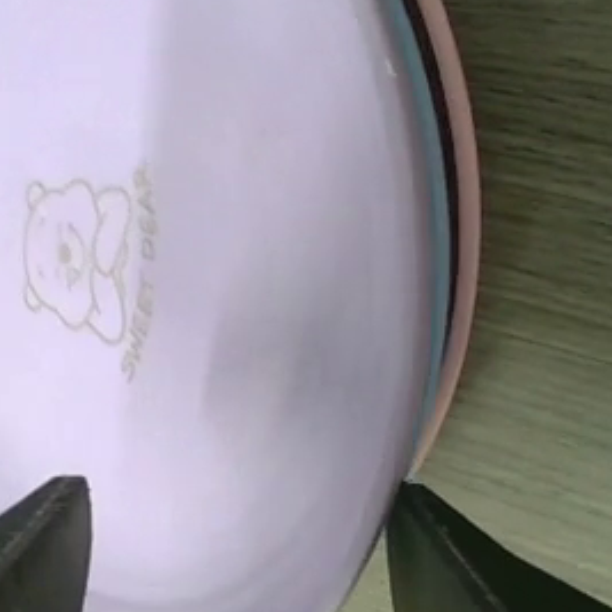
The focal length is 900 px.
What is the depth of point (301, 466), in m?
0.176
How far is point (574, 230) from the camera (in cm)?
16.7
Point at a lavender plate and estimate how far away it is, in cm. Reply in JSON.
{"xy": [102, 177], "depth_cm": 19.6}
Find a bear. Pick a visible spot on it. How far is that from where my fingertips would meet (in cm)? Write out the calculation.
Where the fingertips would meet: at (234, 492), depth ≈ 14.9 cm
Bear: at (76, 225), depth ≈ 20.4 cm
Ahead = object depth - fingertip depth = 20.4 - 14.9 = 5.5 cm
Right of the fingertips ≈ -3.7 cm
Down from the fingertips ≈ -5.4 cm
Straight-line distance = sqrt(ahead^2 + right^2 + down^2) = sqrt(5.5^2 + (-3.7)^2 + (-5.4)^2) = 8.5 cm
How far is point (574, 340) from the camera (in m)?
0.174
